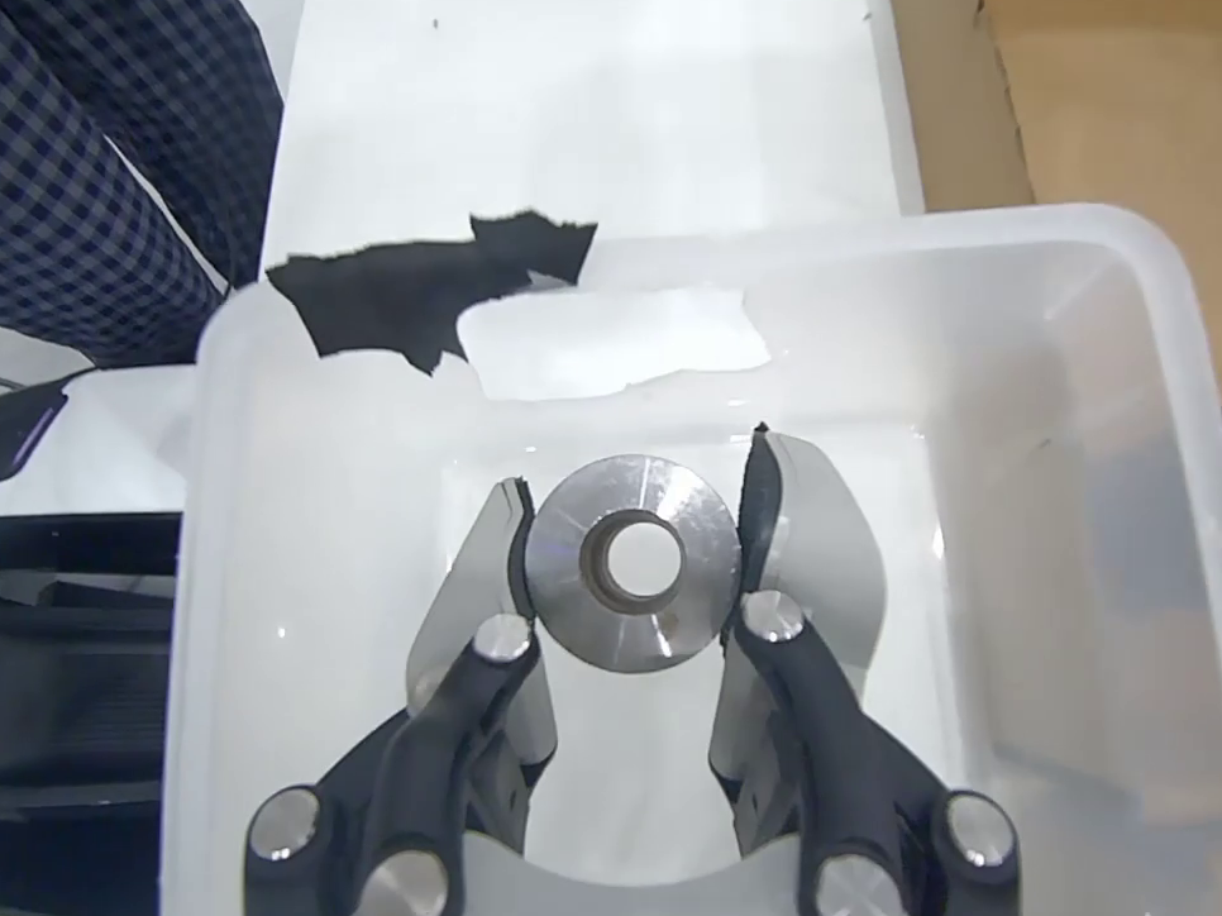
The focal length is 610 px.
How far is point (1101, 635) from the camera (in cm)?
12.5
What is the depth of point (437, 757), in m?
0.072
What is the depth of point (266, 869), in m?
0.065
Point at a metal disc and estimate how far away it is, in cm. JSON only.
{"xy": [679, 612], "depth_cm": 10.4}
